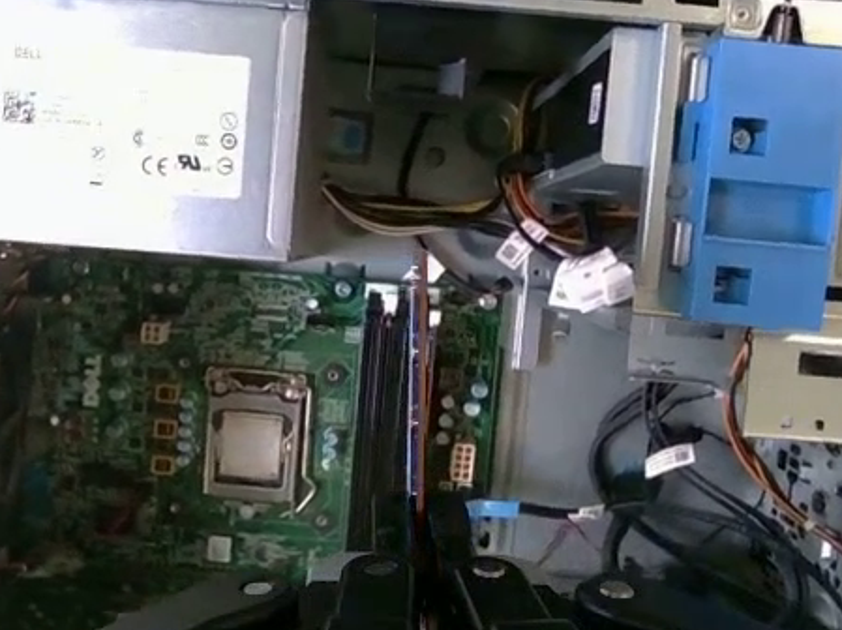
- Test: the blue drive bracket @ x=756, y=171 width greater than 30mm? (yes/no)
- Yes
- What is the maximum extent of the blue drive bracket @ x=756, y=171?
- 80mm
